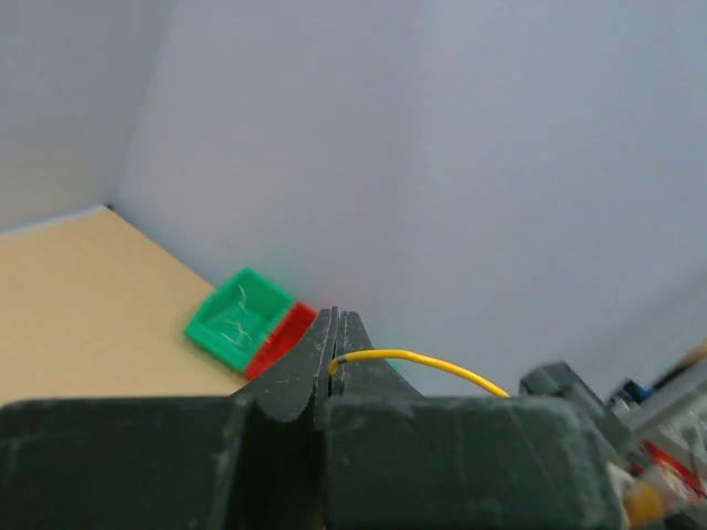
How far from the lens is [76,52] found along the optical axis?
618mm

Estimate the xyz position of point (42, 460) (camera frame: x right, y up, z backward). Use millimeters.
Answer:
(-23, -14, -31)

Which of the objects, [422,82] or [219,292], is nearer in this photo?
[422,82]

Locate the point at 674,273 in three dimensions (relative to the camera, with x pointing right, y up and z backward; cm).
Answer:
(49.0, -0.3, -66.0)

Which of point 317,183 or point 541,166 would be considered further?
point 317,183

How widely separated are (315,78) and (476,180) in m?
0.310

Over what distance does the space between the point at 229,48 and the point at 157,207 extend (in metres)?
0.352

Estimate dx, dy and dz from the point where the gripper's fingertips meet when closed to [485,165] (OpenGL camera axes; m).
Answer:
(0.209, 0.183, -0.530)

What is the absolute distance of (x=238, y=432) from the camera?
39 millimetres

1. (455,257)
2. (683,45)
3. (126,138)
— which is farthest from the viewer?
(126,138)

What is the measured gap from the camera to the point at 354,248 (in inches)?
31.23

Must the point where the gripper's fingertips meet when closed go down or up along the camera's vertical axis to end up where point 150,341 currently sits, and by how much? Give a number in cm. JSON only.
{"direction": "down", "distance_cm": 9.8}

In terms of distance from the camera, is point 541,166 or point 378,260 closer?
point 541,166

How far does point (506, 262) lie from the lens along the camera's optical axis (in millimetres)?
725

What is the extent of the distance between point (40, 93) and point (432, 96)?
0.571 m

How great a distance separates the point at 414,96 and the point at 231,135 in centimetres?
33.7

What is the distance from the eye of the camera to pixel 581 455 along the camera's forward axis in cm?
3.1

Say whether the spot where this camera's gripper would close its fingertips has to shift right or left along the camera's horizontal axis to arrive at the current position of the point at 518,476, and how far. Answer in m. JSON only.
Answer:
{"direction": "right", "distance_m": 0.017}

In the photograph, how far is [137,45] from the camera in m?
0.703

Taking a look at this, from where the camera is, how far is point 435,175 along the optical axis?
0.706 metres

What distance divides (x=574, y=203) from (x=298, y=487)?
2.325 feet

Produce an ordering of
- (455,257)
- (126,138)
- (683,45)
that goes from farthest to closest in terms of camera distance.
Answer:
1. (126,138)
2. (455,257)
3. (683,45)

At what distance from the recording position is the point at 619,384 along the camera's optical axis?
747 millimetres

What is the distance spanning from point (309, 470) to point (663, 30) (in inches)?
28.81

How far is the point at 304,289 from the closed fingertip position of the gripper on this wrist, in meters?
0.710

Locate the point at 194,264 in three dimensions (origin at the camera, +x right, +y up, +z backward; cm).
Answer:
(-34.0, 1.4, -90.8)

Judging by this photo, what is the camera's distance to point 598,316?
71.5 cm
